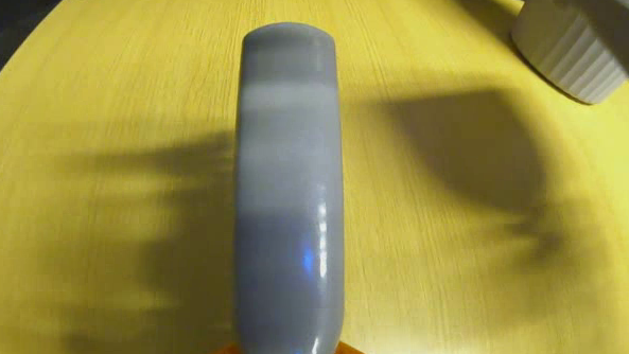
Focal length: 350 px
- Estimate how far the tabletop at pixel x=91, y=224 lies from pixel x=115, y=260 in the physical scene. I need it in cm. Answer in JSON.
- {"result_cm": 3.8}
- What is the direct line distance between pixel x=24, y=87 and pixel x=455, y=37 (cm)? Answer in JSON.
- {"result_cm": 54.2}
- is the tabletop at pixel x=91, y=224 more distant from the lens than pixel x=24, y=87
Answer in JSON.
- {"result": false}
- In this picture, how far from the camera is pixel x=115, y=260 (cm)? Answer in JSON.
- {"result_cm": 19.8}
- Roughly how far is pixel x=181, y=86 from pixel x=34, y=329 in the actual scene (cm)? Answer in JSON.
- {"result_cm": 26.7}
